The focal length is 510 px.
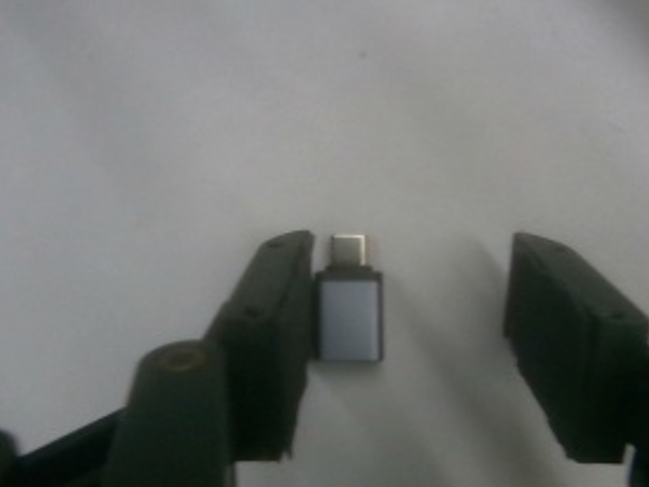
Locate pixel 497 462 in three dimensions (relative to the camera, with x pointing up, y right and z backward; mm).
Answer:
(-46, 36, -104)

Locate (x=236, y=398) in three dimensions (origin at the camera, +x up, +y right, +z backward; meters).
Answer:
(-0.021, -0.011, -0.069)

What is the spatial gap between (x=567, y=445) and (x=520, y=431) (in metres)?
0.036

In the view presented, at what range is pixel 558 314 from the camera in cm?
7.4

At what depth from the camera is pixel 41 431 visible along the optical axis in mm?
111

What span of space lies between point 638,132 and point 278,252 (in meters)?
0.092

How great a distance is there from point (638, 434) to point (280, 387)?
0.048m

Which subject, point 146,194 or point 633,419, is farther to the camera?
point 146,194

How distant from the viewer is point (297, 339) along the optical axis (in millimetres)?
81

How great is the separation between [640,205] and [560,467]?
61 mm

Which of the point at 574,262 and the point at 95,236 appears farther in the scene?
the point at 95,236

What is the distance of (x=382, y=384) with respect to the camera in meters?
0.109

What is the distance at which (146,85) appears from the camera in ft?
0.410

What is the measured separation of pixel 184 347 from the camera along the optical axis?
68mm

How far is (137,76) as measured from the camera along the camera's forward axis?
0.125 m

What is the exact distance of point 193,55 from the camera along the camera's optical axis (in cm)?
12.6

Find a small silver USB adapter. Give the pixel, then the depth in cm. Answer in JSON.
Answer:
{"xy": [351, 314], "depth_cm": 10.8}
